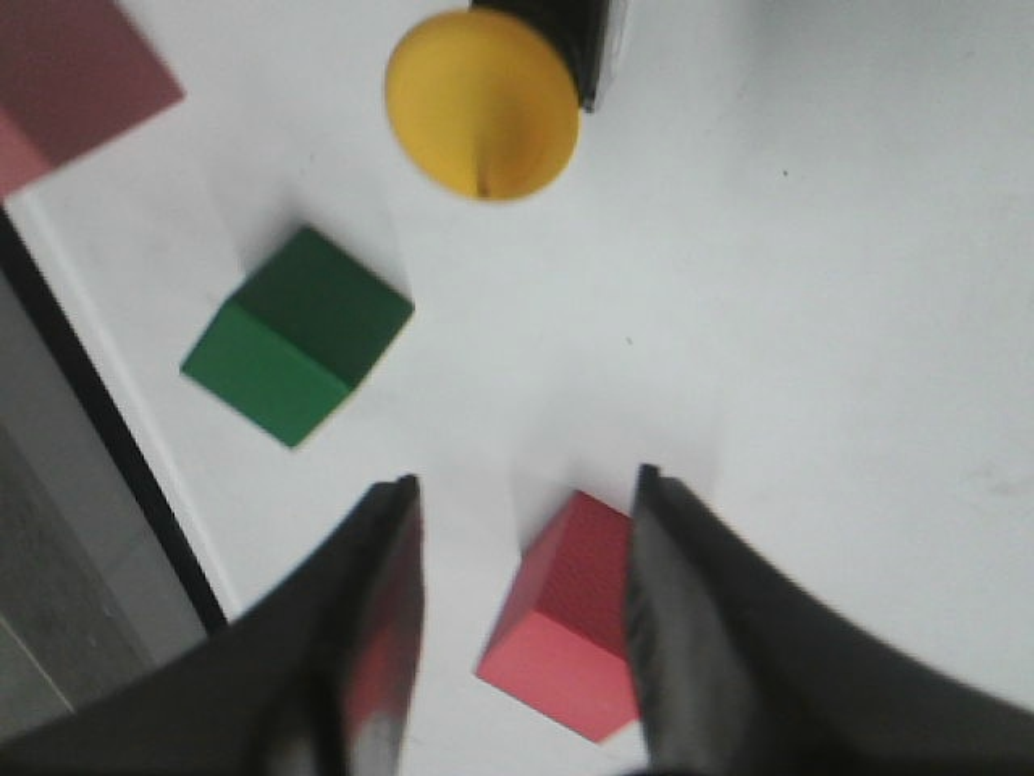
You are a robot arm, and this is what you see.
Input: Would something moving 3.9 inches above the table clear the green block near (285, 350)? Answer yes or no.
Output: yes
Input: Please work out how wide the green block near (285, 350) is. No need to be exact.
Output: Around 2 inches across.
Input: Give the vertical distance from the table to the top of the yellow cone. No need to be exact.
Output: It reaches 3 inches.
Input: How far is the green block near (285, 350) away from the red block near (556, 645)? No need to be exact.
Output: Somewhere around 5 inches.
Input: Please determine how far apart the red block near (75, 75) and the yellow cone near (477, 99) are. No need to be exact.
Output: Looks like 6 inches.
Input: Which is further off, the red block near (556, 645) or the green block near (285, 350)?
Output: The farther one is the red block.
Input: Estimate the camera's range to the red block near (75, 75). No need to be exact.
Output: Its depth is about 9 inches.
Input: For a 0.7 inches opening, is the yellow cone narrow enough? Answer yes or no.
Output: no
